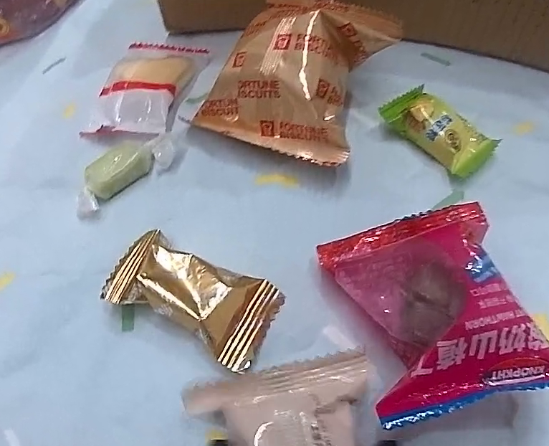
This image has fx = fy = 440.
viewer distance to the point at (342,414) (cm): 10.0
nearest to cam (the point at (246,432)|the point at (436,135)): point at (246,432)
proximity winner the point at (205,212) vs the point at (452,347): point at (452,347)
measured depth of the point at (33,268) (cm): 15.3
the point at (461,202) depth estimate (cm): 15.5
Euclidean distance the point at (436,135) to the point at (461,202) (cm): 2.8
